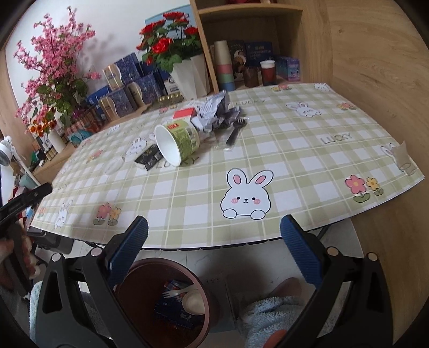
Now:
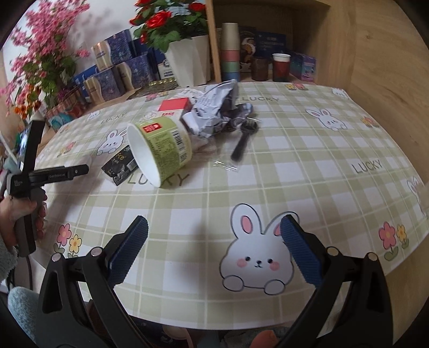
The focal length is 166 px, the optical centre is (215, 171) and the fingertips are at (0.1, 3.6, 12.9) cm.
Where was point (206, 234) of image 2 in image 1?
[211, 187]
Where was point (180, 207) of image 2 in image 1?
[194, 175]
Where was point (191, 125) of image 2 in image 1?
[198, 126]
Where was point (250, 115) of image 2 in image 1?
[240, 115]
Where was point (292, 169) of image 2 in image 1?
[269, 145]
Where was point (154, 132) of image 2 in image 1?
[174, 128]
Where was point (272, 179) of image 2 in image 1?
[255, 153]
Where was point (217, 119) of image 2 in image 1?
[215, 119]
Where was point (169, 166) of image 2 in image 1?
[185, 149]
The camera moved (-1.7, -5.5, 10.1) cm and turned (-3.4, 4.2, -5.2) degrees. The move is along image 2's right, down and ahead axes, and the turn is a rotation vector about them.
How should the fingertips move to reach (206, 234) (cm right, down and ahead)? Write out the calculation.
Match in image 1: (211, 187)
Lens distortion: small
Without the rotation = (211, 187) rotated by (3.4, -4.2, 5.2) degrees = (198, 176)
Parallax in y = 176 - 234 = -58 px
Pixels from centre = 176 - 171 = 5 px
Depth = (focal length * move down - pixels from centre * move ahead) / parallax = (166 * (-5.5) - 5 * 10.1) / (-58) = (-913 - 50.5) / (-58) = -963.5 / (-58) = 16.6 cm
Right of the camera: about -0.9 cm
Down from the camera: about 6.6 cm
From the fingertips = (right, down, depth) - fingertips = (-0.9, 6.6, 16.6) - (0.1, 3.6, 12.9) = (-1.0, 3.0, 3.7) cm
Would the fingertips close on that exact spot? no
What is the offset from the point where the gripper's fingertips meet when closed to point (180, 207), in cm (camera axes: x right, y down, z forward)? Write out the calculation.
Match in image 1: (194, 175)
Lens distortion: small
Without the rotation = (194, 175) rotated by (3.4, -4.2, 5.2) degrees = (182, 163)
Parallax in y = 163 - 207 = -44 px
Pixels from centre = 163 - 171 = -8 px
Depth = (focal length * move down - pixels from centre * move ahead) / parallax = (166 * (-5.5) - (-8) * 10.1) / (-44) = (-913 - (-80.8)) / (-44) = -832.2 / (-44) = 18.9 cm
Right of the camera = (x - centre x) * depth / focal length = (180 - 215) * 18.9 / 166 = -4.0 cm
Down from the camera = (y - centre y) * depth / focal length = (207 - 171) * 18.9 / 166 = 4.1 cm
From the fingertips = (right, down, depth) - fingertips = (-4.0, 4.1, 18.9) - (0.1, 3.6, 12.9) = (-4.1, 0.5, 6.0) cm
Would the fingertips close on that exact spot? no
